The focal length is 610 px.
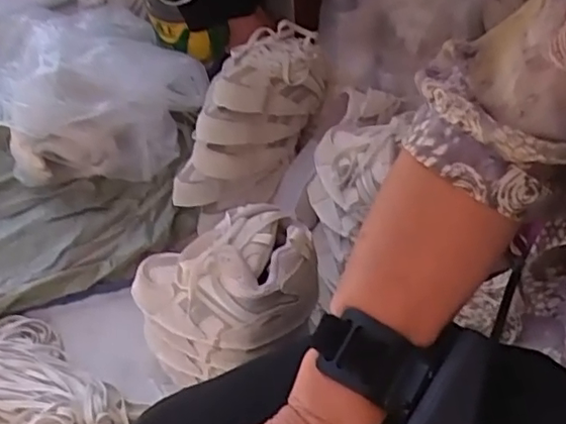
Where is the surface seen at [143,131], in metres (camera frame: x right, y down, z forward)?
(-0.245, -0.141, 1.062)

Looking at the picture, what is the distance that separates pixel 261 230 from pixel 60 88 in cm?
59.7

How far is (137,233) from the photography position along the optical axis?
3.185ft

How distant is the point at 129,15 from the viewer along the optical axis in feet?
4.209

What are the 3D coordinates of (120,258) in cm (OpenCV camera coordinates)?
(-25.6, 7.4, 95.8)

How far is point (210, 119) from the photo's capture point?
842mm

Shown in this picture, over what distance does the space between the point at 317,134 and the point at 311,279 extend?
1.469 feet

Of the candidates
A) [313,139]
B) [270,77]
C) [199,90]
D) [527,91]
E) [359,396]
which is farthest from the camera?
[199,90]

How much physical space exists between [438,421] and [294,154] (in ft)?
2.300

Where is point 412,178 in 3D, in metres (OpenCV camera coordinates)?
(0.067, -0.017, 0.313)

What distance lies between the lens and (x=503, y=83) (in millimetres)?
275

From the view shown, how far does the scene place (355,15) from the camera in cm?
106.8

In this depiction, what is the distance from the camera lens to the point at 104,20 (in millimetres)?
1221

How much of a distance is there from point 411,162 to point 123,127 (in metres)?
0.820

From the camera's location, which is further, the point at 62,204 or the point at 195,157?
the point at 62,204

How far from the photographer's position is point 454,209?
0.988ft

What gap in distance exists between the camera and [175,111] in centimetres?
113.4

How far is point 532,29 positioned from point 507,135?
4.6 cm

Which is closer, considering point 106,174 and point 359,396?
point 359,396

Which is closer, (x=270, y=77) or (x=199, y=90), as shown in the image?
(x=270, y=77)

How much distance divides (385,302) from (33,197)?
0.907 meters

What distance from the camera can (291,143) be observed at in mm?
939

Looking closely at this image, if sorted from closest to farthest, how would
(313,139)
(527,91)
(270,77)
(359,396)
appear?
(527,91) < (359,396) < (270,77) < (313,139)
